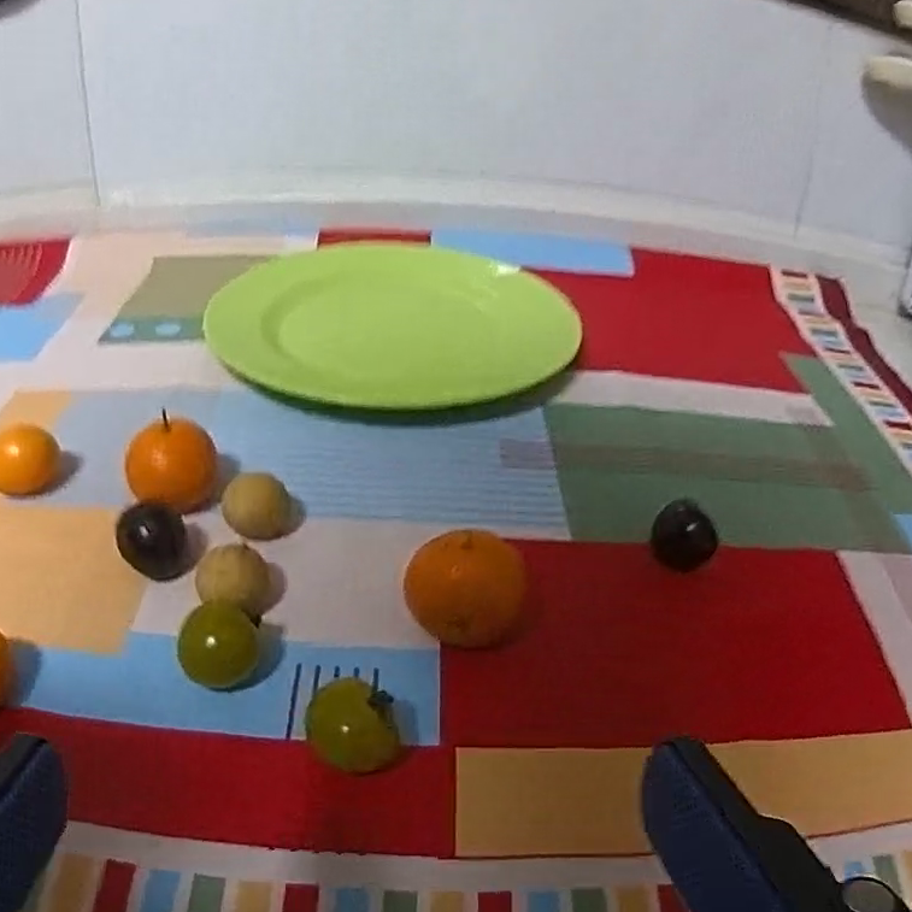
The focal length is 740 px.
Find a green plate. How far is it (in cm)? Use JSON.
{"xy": [393, 328], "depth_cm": 43.3}
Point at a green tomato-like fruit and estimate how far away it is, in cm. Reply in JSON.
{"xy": [219, 643], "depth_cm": 23.0}
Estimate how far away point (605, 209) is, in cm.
51.7
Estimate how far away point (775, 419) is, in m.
0.373
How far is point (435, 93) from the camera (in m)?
0.479
